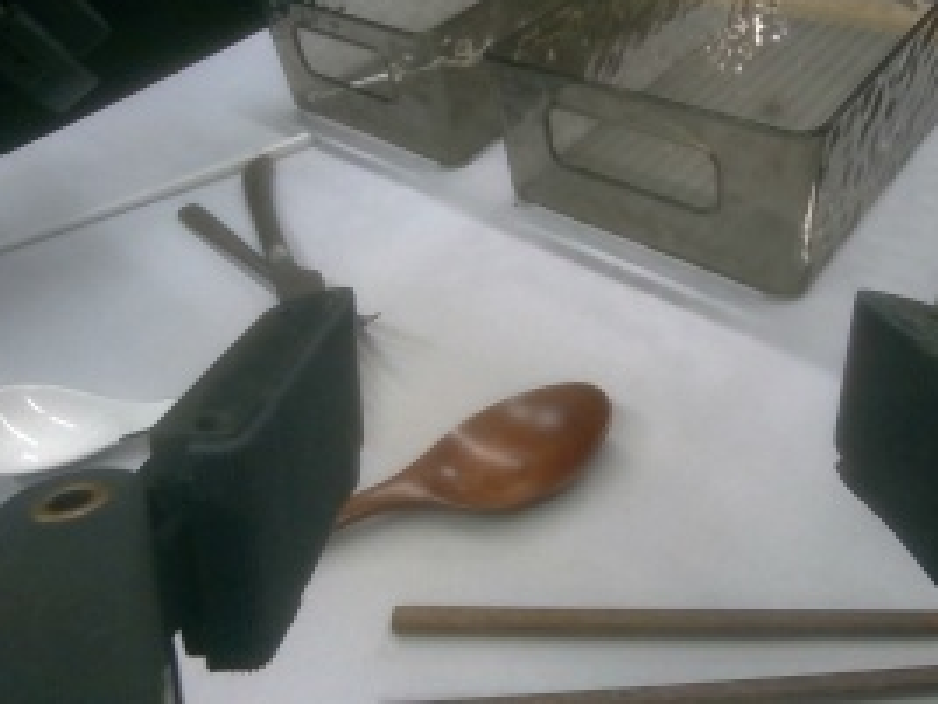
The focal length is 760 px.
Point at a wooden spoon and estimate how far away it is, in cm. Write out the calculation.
Pixel: (512, 453)
Endpoints: (460, 425), (488, 508)
Size in the image = √((488 - 460)² + (508 - 425)²) = 88 px
Actual size ≈ 2.9 cm
Depth = focal length × actual size / size in the image = 760 × 2.9 / 88 = 25.0 cm
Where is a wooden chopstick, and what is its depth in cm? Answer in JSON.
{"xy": [446, 621], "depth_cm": 22.0}
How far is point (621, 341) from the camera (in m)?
0.30
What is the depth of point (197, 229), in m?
0.40
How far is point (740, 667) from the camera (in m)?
0.20
